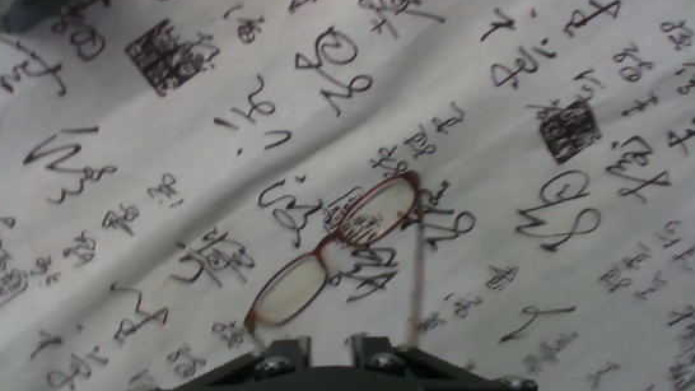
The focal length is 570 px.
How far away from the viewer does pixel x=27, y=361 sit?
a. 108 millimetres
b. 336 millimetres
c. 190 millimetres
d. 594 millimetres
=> b
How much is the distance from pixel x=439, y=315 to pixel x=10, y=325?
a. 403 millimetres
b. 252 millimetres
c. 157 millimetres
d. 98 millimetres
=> b
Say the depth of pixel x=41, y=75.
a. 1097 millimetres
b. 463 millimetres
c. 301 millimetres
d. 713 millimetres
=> c
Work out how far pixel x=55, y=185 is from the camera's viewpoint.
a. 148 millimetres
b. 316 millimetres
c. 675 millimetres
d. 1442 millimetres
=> b
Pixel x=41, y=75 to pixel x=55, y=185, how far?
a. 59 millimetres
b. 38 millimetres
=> a
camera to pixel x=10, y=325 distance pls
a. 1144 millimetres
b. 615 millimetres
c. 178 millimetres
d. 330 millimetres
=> d
